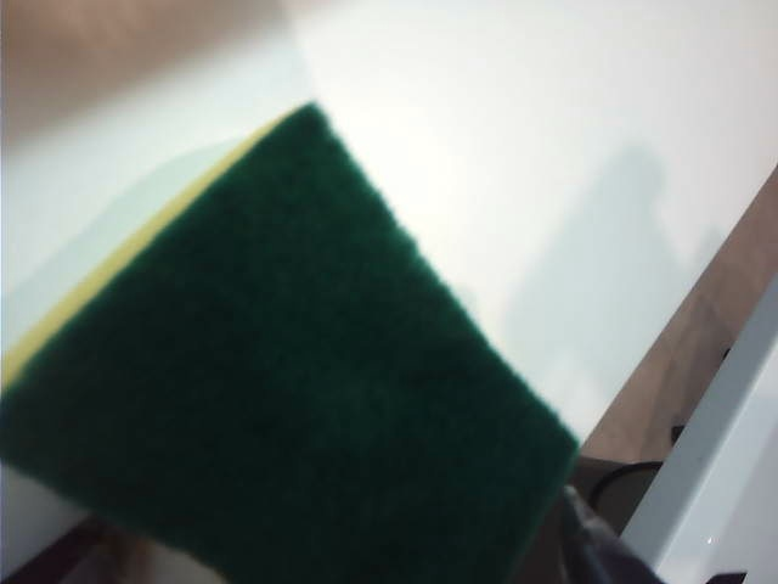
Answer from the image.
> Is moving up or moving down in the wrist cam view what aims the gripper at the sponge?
Should be up.
